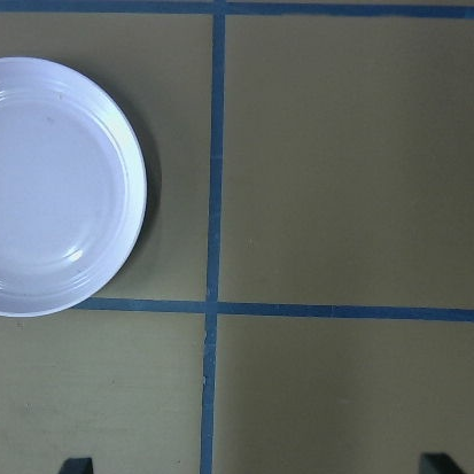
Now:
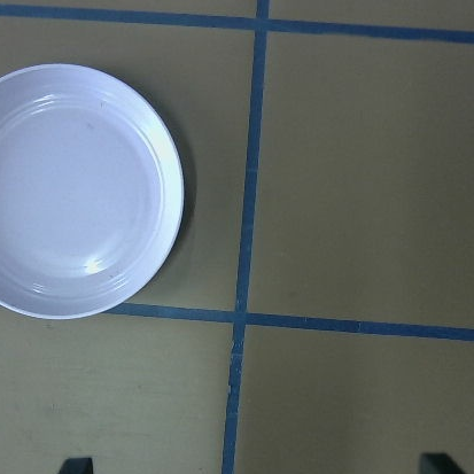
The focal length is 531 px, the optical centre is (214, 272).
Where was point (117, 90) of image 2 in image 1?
[75, 81]
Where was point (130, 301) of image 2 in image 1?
[99, 295]
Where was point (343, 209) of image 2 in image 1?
[311, 192]
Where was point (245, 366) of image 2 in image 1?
[219, 356]
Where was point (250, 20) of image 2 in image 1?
[208, 4]
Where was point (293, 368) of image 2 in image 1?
[267, 357]
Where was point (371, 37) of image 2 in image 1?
[331, 16]
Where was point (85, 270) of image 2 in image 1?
[53, 266]
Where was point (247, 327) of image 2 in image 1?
[219, 317]
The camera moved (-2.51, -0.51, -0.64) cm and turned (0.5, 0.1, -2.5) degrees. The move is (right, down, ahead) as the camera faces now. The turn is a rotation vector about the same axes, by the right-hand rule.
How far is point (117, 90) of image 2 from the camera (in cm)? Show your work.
Same point in image 1: (75, 81)
Lens distortion: small
Corrected for the turn = (75, 81) rotated by (-0.5, -0.1, 2.5) degrees = (83, 80)
Shift in x = 83 - 117 = -34 px
Pixels from centre = 83 - 214 = -131 px
Depth = (focal length × move right - pixels from centre × move ahead) / shift = (531 × (-2.51) - (-131) × (-0.64)) / (-34) = (-1332.81 - 83.84) / (-34) = -1416.65 / (-34) = 41.7 cm
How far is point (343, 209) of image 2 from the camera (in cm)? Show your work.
Same point in image 1: (311, 192)
Lens distortion: small
Corrected for the turn = (311, 192) rotated by (-0.5, -0.1, 2.5) degrees = (313, 201)
Shift in x = 313 - 343 = -30 px
Pixels from centre = 313 - 214 = 99 px
Depth = (focal length × move right - pixels from centre × move ahead) / shift = (531 × (-2.51) - 99 × (-0.64)) / (-30) = (-1332.81 - (-63.36)) / (-30) = -1269.45 / (-30) = 42.3 cm
